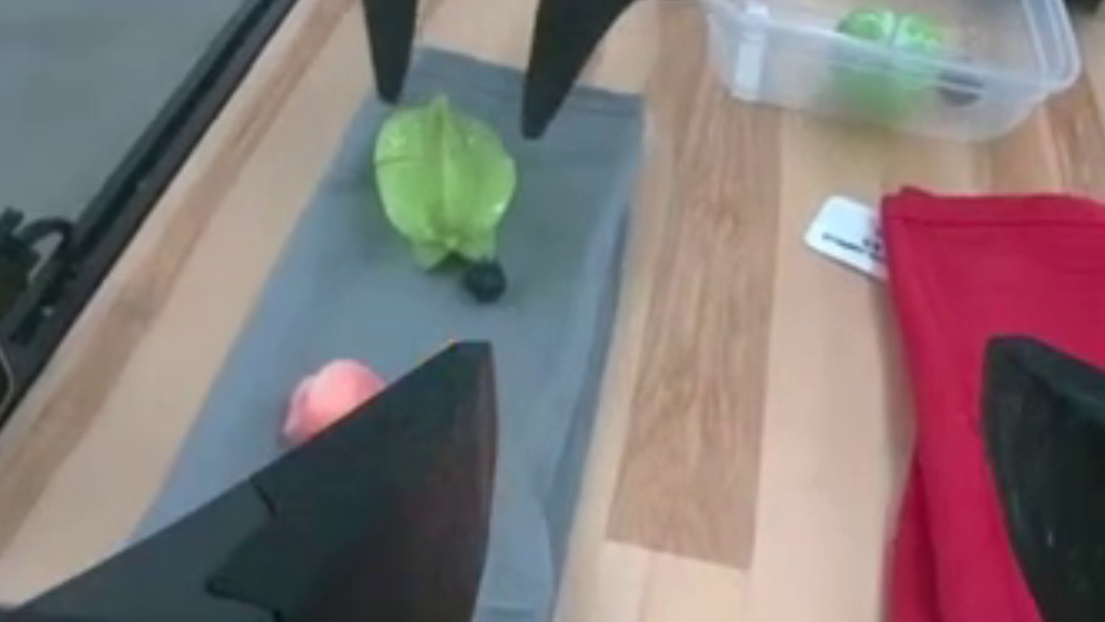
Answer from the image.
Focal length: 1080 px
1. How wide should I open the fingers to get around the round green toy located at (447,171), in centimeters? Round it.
Approx. 4 centimeters
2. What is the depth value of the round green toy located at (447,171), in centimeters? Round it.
Approx. 38 centimeters
